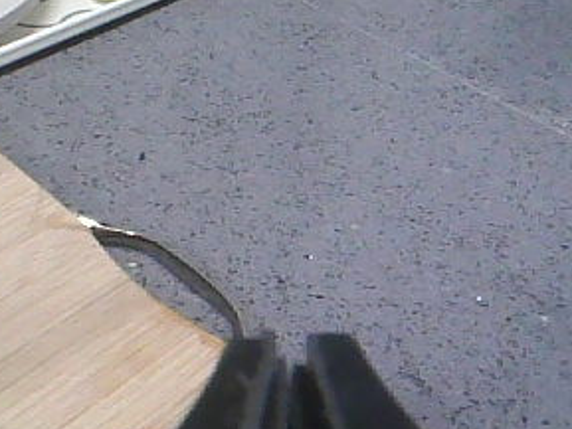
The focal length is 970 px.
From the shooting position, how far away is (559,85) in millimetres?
490

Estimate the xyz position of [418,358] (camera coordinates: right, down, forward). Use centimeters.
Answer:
(4.8, 5.3, 35.7)

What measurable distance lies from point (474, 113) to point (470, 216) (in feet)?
0.242

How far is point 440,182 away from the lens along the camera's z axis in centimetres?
42.8

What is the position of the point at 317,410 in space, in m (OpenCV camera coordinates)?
(0.003, 0.021, 0.106)

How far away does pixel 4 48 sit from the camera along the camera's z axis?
17.97 inches

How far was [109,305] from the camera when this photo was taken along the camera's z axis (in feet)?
1.134

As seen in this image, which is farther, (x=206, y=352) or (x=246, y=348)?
(x=206, y=352)

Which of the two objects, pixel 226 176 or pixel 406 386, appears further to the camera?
pixel 226 176

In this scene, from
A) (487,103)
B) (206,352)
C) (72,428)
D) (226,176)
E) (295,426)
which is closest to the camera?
(295,426)

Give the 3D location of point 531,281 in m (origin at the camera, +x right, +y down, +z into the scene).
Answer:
(0.098, 0.027, 0.388)

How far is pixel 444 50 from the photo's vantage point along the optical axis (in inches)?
19.89

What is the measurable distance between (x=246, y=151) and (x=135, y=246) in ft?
0.254

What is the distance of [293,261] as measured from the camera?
388 mm

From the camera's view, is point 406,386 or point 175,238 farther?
point 175,238

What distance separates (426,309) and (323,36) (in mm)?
190

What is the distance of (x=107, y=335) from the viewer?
0.336 m

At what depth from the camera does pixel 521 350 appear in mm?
363

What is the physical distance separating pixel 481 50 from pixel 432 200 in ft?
0.413

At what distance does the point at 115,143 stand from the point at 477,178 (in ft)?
0.534

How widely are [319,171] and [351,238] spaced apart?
0.043 meters

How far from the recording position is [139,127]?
444 millimetres

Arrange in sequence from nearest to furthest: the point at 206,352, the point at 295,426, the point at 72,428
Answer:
the point at 295,426
the point at 72,428
the point at 206,352
